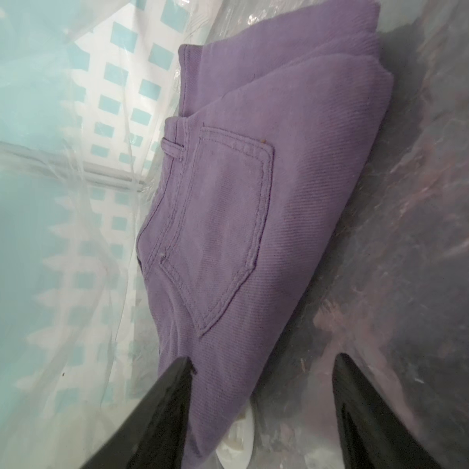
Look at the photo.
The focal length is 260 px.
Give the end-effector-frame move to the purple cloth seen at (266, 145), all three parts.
right 0.001 metres; up 0.061 metres; forward 0.085 metres
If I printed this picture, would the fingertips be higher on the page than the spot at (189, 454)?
yes
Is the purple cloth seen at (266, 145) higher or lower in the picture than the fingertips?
higher
